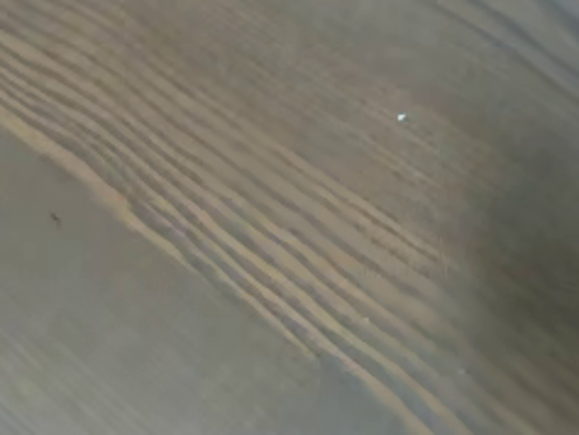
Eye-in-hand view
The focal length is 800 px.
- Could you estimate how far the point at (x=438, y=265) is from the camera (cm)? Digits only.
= 38.5
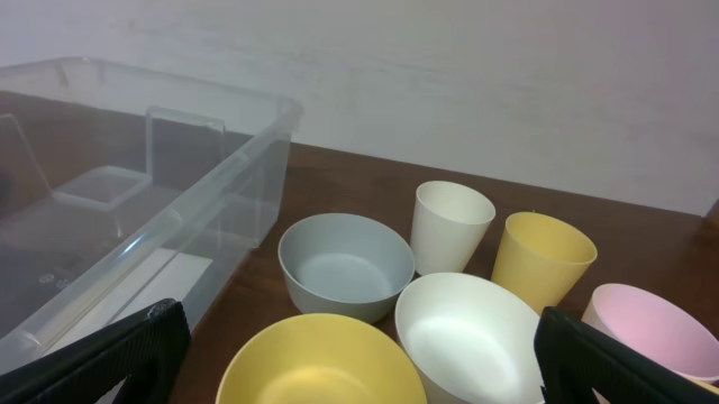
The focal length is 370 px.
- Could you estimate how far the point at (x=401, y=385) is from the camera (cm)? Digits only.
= 23.0
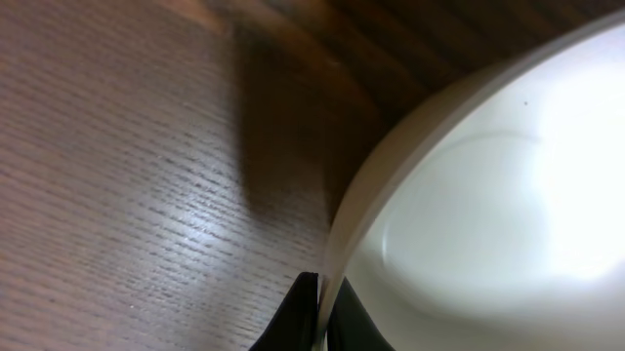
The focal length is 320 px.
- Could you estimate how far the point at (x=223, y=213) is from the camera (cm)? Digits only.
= 12.8
